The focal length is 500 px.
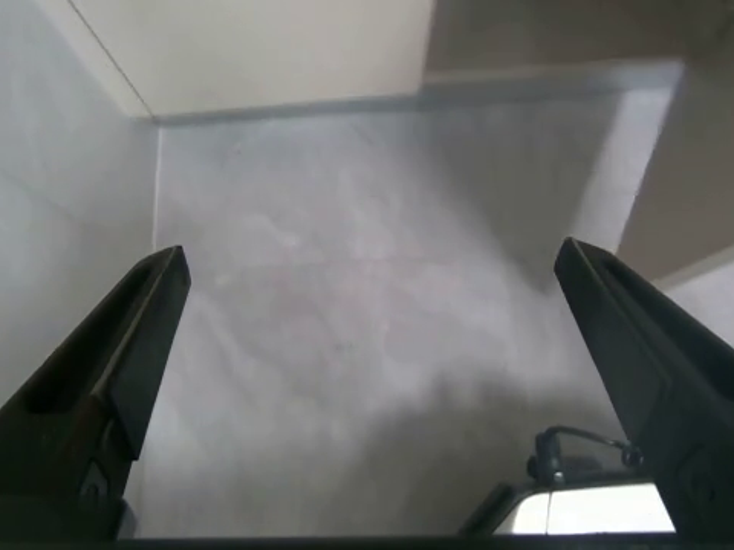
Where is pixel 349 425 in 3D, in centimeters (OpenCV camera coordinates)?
(-2.5, 21.7, 71.7)

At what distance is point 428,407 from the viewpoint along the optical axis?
72.4 centimetres

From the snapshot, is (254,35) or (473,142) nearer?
(254,35)

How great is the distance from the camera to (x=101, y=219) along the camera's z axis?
0.63 metres

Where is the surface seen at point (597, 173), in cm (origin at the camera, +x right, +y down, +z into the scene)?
(36.7, -16.2, 81.8)

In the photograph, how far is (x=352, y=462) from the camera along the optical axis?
2.313 ft

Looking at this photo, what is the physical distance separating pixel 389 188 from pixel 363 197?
0.04 metres

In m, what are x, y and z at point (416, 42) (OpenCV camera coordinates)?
(0.063, -0.295, 0.638)

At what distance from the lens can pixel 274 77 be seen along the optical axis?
0.67 meters

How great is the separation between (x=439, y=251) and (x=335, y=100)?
277mm

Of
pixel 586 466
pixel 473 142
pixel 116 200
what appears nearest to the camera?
pixel 586 466

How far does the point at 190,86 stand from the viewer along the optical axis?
671mm

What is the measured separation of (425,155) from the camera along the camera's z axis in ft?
2.72

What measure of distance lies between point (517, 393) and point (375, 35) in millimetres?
522

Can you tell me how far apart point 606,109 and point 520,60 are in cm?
21.4

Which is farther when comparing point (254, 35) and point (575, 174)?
point (575, 174)

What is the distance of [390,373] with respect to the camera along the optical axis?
0.74m

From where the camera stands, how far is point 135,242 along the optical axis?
72.3 centimetres

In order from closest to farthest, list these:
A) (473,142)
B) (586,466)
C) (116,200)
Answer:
(586,466) < (116,200) < (473,142)

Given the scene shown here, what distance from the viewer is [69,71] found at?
55.8cm

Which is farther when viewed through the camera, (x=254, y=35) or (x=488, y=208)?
(x=488, y=208)

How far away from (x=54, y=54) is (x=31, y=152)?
4.87 inches

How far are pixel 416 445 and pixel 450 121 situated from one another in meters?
0.52
